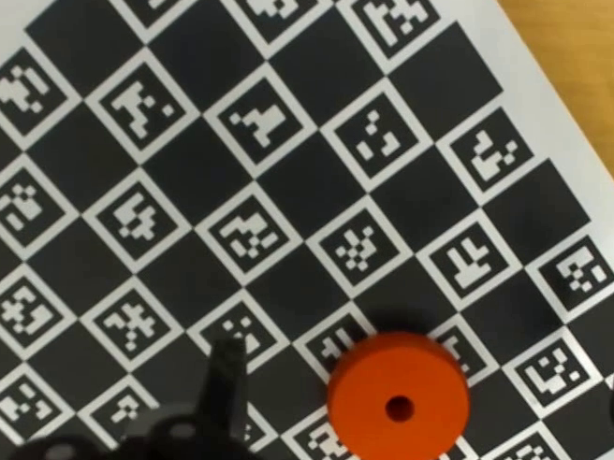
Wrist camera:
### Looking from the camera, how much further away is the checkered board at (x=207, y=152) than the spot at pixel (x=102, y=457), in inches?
2.3 inches

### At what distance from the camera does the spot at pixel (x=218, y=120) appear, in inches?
6.6 inches

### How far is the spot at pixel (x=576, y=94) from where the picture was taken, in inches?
7.1 inches

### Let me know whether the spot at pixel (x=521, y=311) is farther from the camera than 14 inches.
no

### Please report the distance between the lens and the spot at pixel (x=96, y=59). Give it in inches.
6.4 inches

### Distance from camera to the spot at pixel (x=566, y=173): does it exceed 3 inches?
yes

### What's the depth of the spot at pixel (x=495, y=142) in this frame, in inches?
6.6 inches

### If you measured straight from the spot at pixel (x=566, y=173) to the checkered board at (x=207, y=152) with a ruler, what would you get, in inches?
3.5 inches

